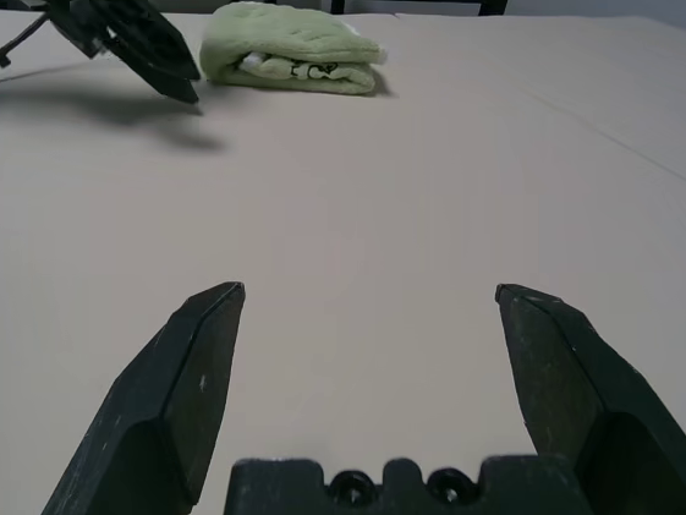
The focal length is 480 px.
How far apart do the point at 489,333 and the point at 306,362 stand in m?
0.091

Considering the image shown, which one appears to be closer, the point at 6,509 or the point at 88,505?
the point at 88,505

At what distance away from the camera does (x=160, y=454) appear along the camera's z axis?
8.2cm

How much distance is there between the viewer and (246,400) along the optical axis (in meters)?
0.184

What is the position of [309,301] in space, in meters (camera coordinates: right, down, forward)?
(-0.016, 0.022, 0.230)

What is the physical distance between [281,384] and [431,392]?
62 mm

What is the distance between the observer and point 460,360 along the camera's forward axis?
21.7cm

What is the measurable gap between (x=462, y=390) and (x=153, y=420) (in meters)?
0.153

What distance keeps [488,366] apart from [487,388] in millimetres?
13

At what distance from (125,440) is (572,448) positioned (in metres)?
0.078

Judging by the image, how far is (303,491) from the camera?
0.063 m

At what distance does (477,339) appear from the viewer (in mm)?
228

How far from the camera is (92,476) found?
7.0cm

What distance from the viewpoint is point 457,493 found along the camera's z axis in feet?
0.215

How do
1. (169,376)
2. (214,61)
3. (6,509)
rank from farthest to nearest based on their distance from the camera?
(214,61)
(6,509)
(169,376)

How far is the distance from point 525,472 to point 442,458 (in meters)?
0.122

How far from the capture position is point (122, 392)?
83 mm

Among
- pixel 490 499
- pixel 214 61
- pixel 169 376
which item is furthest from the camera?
pixel 214 61

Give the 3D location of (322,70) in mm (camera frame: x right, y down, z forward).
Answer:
(-20, -184, 474)

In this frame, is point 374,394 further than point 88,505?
Yes

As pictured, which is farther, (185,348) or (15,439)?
(15,439)

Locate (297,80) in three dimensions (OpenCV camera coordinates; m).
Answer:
(-0.044, -0.173, 0.471)

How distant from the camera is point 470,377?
0.210 m
